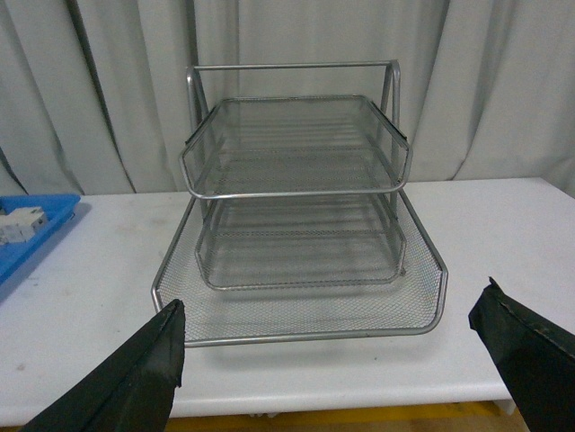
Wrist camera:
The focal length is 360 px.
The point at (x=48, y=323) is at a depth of 448 mm.
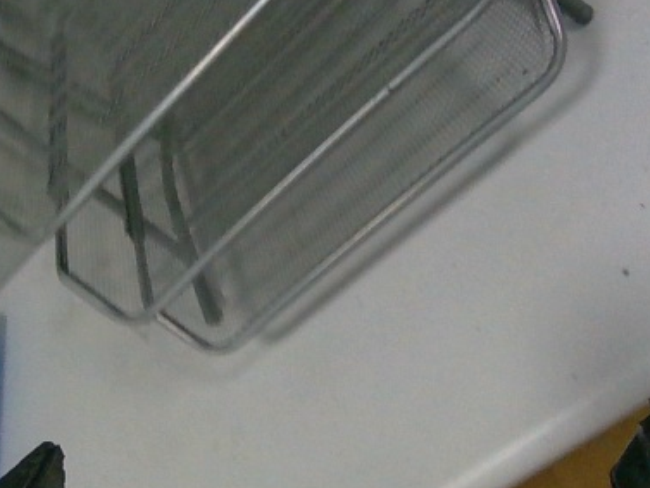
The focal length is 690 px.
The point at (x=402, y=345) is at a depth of 356 mm.
